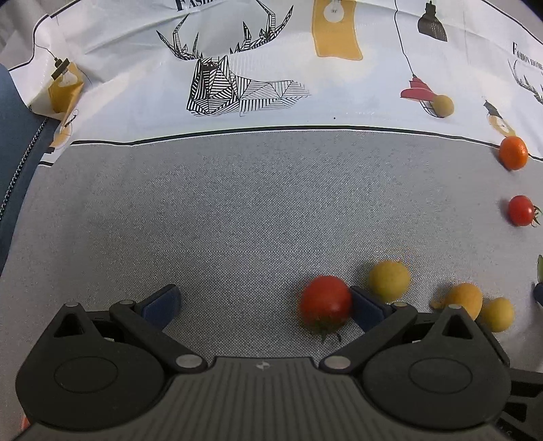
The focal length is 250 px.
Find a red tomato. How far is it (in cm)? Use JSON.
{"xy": [326, 302], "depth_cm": 12.9}
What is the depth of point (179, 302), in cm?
14.2
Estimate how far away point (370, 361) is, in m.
0.06
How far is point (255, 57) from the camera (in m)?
0.25
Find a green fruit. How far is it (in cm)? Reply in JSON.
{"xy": [389, 277], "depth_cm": 13.7}
